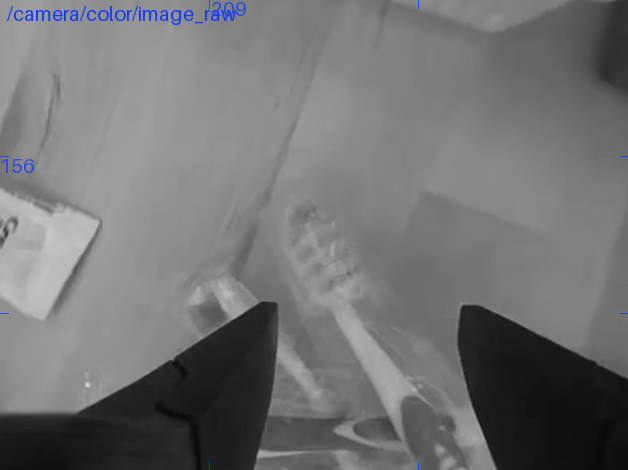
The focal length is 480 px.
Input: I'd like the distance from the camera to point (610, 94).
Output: Its depth is about 0.153 m.
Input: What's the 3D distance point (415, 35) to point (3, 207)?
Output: It comes to 0.144 m.
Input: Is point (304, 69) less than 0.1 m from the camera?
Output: nope
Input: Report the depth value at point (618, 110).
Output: It's 0.153 m away.
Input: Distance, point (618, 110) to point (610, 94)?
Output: It comes to 0.006 m.
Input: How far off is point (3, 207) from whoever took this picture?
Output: Looks like 0.155 m.
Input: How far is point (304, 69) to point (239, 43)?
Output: roughly 0.023 m
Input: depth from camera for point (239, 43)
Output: Approximately 0.158 m.
